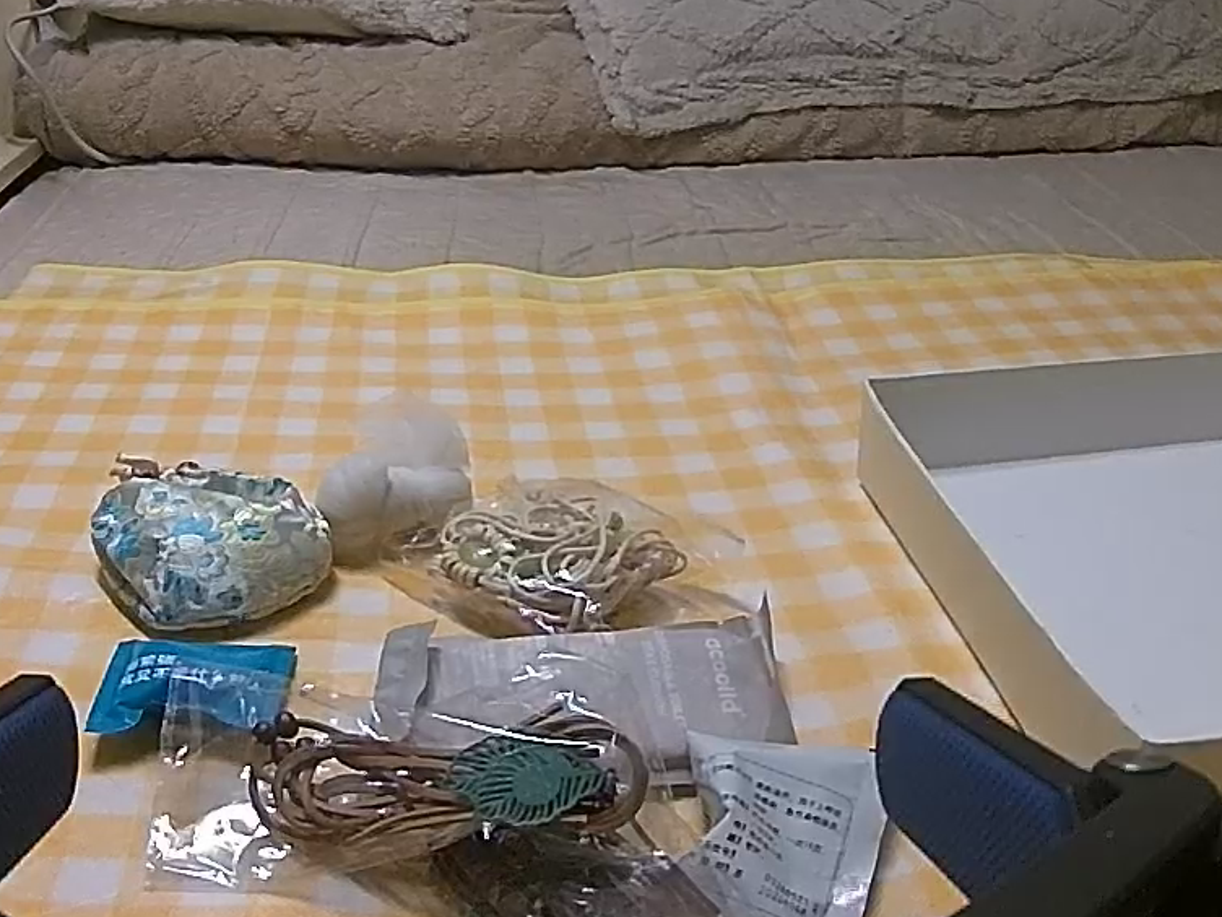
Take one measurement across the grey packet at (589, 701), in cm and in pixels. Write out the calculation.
Physical size ≈ 13.8 cm
Edge pixels: (374, 715), (780, 690)
Size in pixels = √((780 − 374)² + (715 − 690)²) = 407 px
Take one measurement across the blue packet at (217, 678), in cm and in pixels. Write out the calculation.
Physical size ≈ 6.9 cm
Edge pixels: (98, 689), (292, 672)
Size in pixels = √((292 − 98)² + (689 − 672)²) = 195 px
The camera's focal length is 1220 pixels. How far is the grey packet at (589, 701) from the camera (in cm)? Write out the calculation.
Depth = focal length × physical size ÷ size in pixels = 1220 × 13.8 ÷ 407 = 41.4 cm
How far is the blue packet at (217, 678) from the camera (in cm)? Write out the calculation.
Depth = focal length × physical size ÷ size in pixels = 1220 × 6.9 ÷ 195 = 43.2 cm
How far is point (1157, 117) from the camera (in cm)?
106.6
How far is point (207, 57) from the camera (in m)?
1.05
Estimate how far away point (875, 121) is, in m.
1.06
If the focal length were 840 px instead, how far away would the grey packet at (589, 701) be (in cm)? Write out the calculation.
Depth = focal length × physical size ÷ size in pixels = 840 × 13.8 ÷ 407 = 28.5 cm
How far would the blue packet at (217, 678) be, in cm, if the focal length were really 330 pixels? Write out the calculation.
Depth = focal length × physical size ÷ size in pixels = 330 × 6.9 ÷ 195 = 11.7 cm
